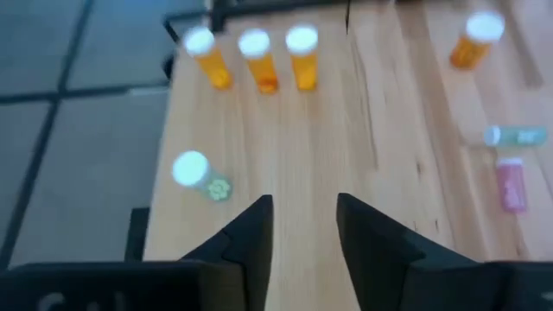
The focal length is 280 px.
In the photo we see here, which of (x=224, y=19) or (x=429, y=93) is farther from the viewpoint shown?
(x=224, y=19)

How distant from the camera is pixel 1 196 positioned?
4.759 ft

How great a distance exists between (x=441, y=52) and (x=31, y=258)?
1.77 metres

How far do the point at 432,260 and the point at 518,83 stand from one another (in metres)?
0.48

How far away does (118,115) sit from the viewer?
1.54 metres

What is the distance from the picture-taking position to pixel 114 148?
1.46m

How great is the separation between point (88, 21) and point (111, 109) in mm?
801

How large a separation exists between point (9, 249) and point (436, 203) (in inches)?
71.80

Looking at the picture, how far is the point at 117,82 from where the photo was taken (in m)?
1.63

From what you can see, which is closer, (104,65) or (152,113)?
(152,113)

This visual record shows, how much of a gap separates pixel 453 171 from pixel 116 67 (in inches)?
73.45

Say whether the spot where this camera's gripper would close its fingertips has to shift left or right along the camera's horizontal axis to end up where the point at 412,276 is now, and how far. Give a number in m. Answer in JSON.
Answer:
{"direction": "right", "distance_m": 0.017}

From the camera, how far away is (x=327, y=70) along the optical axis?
0.28 meters

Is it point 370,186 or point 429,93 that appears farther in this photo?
point 429,93

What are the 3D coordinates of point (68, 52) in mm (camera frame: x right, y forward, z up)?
(-1361, 1787, 684)

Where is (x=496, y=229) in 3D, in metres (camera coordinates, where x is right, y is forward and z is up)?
(0.264, 0.337, -0.087)

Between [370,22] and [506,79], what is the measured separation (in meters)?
0.23

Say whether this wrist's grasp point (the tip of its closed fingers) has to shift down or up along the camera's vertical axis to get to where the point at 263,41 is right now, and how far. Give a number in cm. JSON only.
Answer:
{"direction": "up", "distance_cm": 11.5}

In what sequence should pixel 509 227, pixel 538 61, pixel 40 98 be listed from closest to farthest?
pixel 509 227
pixel 538 61
pixel 40 98

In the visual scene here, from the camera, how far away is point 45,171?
146.8 centimetres

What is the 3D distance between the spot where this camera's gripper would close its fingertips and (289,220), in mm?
129

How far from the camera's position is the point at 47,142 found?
5.049ft

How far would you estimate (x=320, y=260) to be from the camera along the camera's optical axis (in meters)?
0.22

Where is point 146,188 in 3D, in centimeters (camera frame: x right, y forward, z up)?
(-64.0, 134.3, -14.8)

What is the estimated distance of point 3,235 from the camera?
1364 mm

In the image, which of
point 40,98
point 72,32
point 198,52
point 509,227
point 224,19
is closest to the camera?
point 198,52

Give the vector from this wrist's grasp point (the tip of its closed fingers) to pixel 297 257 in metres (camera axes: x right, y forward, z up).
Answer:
(0.004, 0.112, -0.059)
